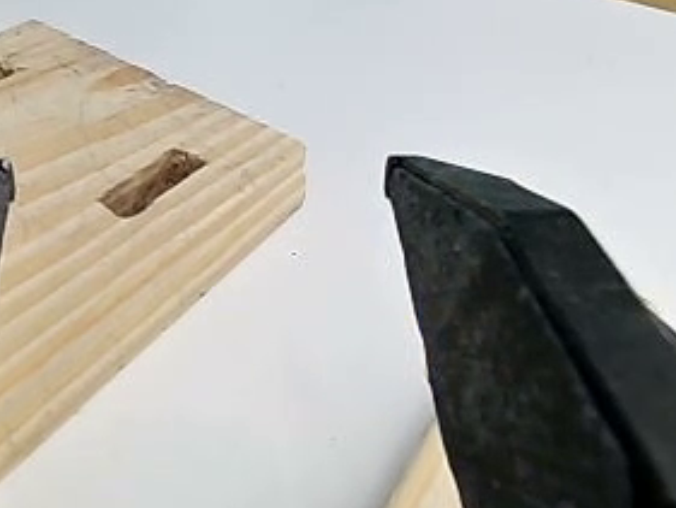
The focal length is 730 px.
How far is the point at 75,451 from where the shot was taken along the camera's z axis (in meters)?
0.176

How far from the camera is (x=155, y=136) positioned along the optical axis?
23.5 centimetres

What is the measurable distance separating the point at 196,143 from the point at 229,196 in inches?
1.07

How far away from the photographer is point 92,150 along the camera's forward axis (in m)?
0.223

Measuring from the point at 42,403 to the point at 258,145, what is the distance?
11.1 centimetres

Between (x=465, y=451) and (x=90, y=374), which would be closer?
(x=465, y=451)

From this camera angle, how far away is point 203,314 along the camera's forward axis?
0.219 metres

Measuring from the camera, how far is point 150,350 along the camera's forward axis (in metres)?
0.204

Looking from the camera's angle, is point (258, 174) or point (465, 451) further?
point (258, 174)

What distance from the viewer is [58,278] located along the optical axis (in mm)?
182

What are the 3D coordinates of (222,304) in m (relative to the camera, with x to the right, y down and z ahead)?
(-0.035, 0.015, 0.223)

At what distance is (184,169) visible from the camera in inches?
8.84

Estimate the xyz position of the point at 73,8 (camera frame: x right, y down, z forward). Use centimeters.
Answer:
(-13.8, -13.0, 35.8)

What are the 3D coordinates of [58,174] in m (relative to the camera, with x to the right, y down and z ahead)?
(-0.085, -0.024, 0.211)

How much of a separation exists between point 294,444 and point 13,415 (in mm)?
70

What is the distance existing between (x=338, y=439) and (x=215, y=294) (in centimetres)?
5.7

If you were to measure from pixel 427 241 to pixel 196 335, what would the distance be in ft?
0.431

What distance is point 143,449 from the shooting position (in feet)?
0.594

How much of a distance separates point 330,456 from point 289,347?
35mm

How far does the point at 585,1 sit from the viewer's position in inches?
17.89
